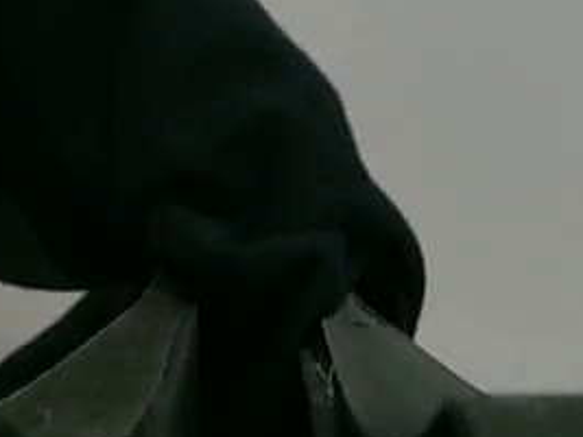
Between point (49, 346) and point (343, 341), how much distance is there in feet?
0.108

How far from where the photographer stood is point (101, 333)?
0.322 ft

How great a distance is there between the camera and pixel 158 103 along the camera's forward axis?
116mm

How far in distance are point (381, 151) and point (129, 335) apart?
443 millimetres

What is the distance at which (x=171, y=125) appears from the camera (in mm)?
116

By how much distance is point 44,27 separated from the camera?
11.8 centimetres

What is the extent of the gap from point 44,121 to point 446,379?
6.6 centimetres

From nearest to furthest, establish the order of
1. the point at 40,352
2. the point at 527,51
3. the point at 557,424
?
the point at 557,424, the point at 40,352, the point at 527,51

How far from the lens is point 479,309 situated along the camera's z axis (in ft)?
1.858

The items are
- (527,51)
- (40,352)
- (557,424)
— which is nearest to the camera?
(557,424)

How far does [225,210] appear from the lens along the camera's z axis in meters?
0.116

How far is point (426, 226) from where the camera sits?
1.800ft

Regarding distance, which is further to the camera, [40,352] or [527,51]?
[527,51]

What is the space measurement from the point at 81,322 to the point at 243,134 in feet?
0.108

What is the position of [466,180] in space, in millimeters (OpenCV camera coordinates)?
(104, -23, 520)

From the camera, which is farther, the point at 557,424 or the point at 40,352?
the point at 40,352

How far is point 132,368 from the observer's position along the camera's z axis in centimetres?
8.7

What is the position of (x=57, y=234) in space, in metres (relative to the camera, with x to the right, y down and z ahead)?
(-0.034, 0.002, 0.124)

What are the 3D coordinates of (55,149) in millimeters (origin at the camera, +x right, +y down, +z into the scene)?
(-34, -10, 120)

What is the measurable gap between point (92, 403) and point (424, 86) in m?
0.438

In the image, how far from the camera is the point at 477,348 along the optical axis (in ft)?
1.915

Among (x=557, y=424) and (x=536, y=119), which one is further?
(x=536, y=119)

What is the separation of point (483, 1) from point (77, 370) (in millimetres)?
405
